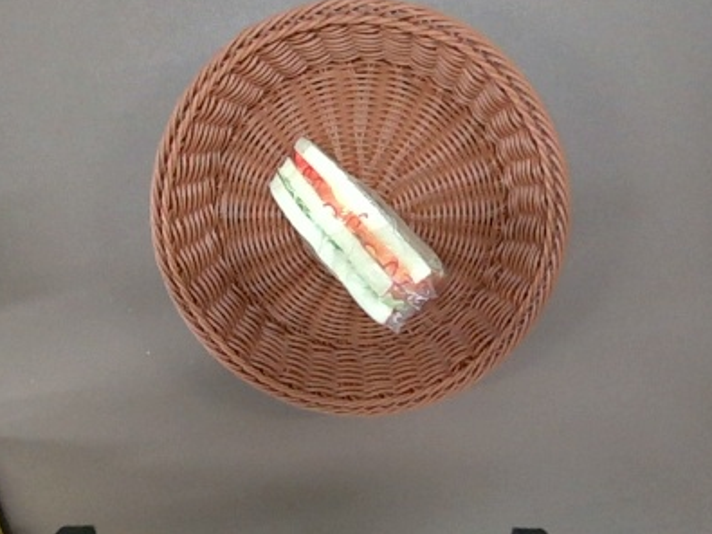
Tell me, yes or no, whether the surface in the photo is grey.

Yes, the surface is grey.

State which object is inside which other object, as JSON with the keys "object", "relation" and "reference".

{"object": "sandwich", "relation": "in", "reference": "wicker basket"}

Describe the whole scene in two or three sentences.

A round reddish-brown wicker basket sits on a plain grey surface, seen from above. Inside it lies a single sandwich in clear wrapping, with white bread and layers of red-orange and green filling. Small dark shapes are just visible at the edges of the picture.

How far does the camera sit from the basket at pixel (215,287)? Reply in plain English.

About 20.9 inches from the camera.

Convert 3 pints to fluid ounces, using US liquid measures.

Three US pints are 48 US fluid ounces.

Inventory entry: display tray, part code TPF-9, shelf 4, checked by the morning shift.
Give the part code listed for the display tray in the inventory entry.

The part code for the display tray is TPF-9.

